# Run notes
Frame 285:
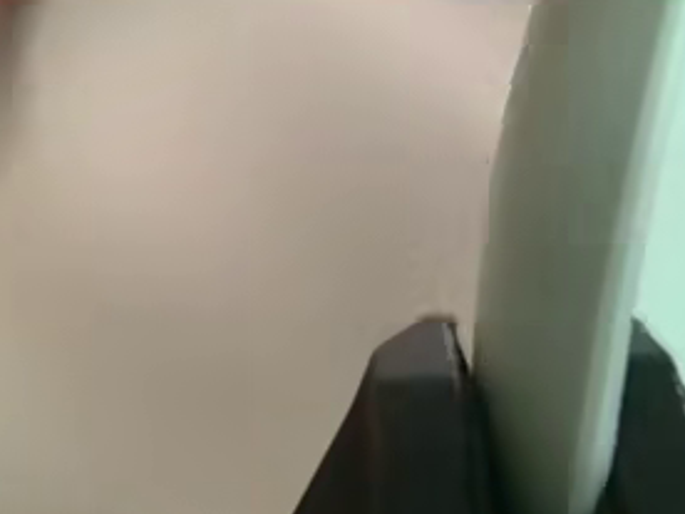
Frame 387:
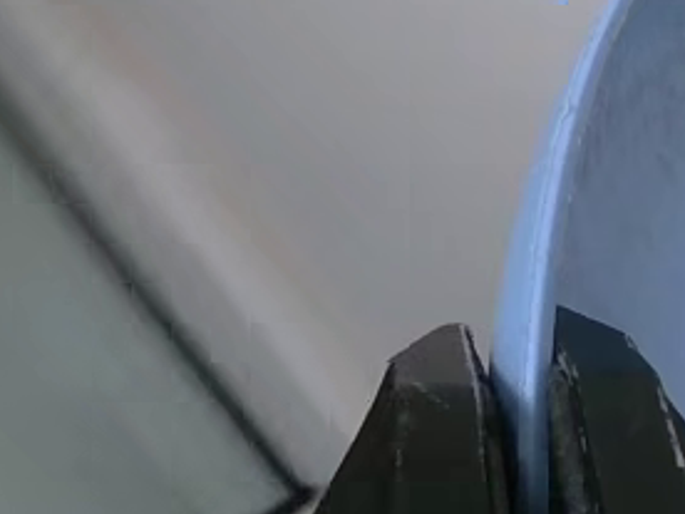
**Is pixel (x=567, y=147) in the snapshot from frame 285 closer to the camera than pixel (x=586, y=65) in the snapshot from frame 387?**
Yes.

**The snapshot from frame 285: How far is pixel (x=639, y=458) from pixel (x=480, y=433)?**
0.012 meters.

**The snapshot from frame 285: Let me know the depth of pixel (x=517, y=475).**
0.070 meters.

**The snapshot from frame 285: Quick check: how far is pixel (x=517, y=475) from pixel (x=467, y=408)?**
0.006 meters.

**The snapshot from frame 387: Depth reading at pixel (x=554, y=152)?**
0.087 meters.

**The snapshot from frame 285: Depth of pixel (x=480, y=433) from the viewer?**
0.071 meters.

